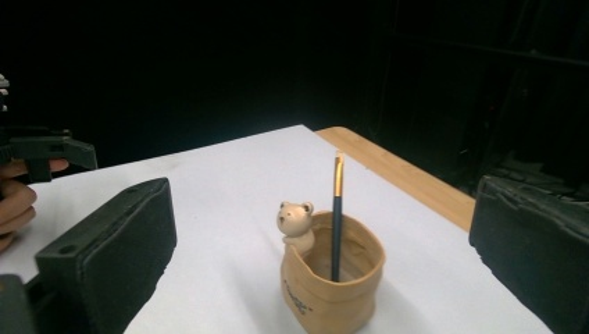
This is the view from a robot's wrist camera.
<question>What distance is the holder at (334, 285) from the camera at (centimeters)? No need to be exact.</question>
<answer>20 cm</answer>
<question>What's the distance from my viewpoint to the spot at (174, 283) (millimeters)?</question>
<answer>291 mm</answer>
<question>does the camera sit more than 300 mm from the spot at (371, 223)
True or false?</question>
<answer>true</answer>
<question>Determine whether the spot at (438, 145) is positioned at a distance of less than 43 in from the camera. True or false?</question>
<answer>false</answer>
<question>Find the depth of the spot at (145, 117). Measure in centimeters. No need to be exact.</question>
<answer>75 cm</answer>
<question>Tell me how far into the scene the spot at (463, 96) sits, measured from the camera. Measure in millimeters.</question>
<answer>1375 mm</answer>
